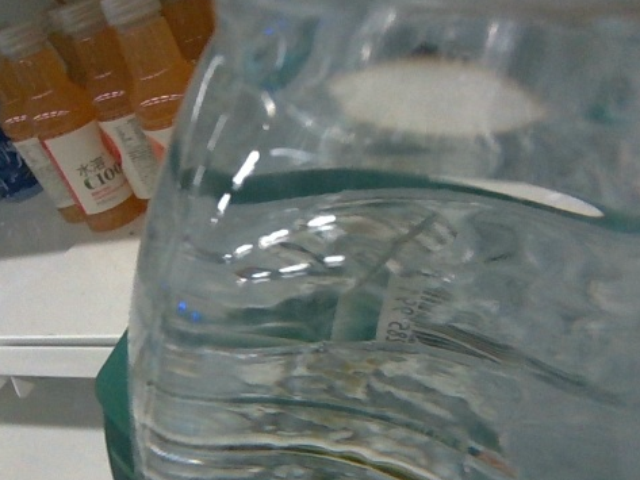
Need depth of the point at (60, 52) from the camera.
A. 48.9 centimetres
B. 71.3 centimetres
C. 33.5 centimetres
A
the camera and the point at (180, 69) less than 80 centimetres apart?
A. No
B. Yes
B
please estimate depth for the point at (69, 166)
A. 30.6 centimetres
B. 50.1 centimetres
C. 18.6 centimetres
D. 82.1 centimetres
B
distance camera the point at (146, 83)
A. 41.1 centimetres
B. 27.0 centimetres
A
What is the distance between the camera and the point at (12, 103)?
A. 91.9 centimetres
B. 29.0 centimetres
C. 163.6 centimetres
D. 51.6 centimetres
D
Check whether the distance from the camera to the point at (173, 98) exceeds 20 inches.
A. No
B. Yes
A
